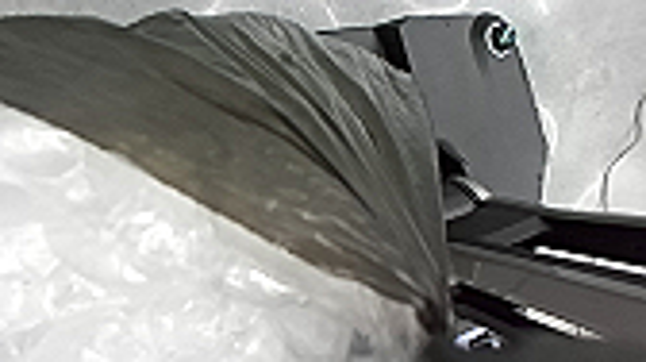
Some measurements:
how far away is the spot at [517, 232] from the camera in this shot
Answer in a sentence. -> The spot at [517, 232] has a depth from the camera of 11.5 inches.
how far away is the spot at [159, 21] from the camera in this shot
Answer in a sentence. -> The spot at [159, 21] has a depth from the camera of 7.1 inches.
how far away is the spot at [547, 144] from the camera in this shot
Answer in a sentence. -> The spot at [547, 144] has a depth from the camera of 22.8 inches.
